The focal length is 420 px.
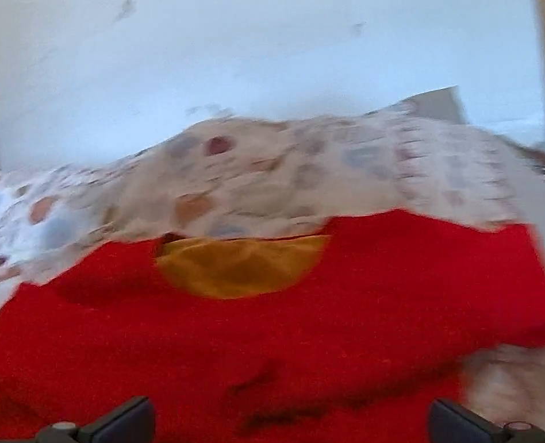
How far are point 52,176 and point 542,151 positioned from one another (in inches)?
50.96

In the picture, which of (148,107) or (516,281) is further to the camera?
(148,107)

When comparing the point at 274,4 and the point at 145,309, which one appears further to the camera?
the point at 274,4

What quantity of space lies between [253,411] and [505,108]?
1352mm

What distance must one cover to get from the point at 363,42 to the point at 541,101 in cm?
61.3

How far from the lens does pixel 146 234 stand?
0.52 m

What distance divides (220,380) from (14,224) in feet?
1.96

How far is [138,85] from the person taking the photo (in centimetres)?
147.9

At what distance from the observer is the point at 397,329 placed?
250 mm

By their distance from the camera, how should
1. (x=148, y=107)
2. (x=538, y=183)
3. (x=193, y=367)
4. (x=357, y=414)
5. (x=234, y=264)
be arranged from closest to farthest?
(x=357, y=414) < (x=193, y=367) < (x=234, y=264) < (x=538, y=183) < (x=148, y=107)

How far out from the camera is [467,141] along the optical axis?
1.852 ft

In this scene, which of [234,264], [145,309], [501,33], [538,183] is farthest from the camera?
[501,33]

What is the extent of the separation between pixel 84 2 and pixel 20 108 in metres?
0.56

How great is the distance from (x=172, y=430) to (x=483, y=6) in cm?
142.5

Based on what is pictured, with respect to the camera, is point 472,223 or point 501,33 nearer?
point 472,223

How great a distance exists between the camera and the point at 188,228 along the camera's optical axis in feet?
1.60

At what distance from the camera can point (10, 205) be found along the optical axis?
2.326ft

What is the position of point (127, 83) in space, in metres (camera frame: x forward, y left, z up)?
(1.484, 0.537, 0.533)

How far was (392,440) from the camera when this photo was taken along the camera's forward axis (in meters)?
0.17

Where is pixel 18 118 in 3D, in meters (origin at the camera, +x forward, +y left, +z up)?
(1.635, 1.126, 0.511)

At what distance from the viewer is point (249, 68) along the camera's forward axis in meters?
1.38

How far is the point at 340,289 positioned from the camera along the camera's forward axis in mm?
319

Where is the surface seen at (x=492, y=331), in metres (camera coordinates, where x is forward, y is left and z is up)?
(0.214, -0.126, -0.059)
